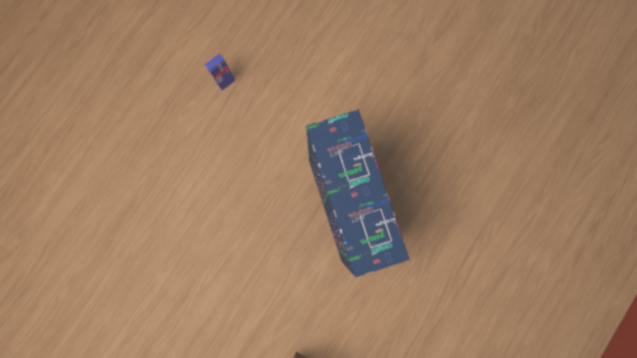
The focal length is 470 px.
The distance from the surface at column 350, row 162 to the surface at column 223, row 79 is 29 centimetres.
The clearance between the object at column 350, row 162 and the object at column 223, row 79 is 16 centimetres.
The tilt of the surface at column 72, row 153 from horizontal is 0°.
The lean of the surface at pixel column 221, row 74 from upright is 0°.
